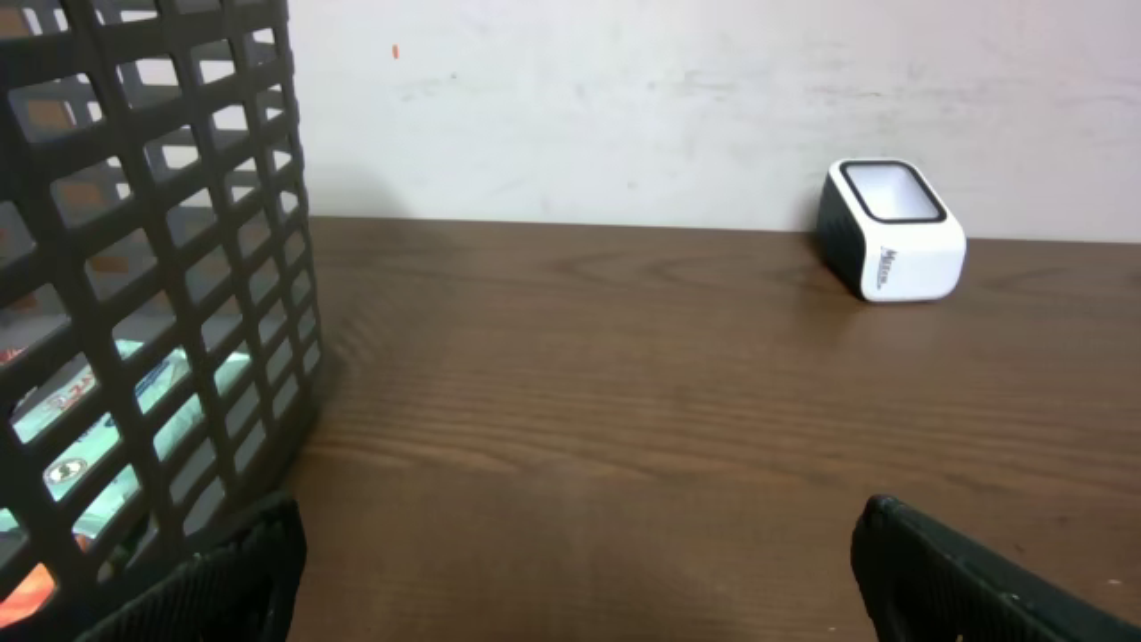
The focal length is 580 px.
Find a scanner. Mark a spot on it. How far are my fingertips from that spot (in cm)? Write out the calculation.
Where the fingertips would meet: at (569, 527), depth ≈ 9.5 cm
Scanner: at (894, 232), depth ≈ 46.0 cm
Ahead = object depth − fingertip depth = 46.0 − 9.5 = 36.5 cm
Right of the fingertips ≈ 25.5 cm
Down from the fingertips ≈ -10.5 cm
Straight-line distance = √(ahead² + right² + down²) = √(36.5² + 25.5² + (-10.5)²) = 45.7 cm
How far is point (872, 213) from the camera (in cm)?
47.4
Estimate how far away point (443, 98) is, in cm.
56.3
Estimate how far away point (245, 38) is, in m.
0.221
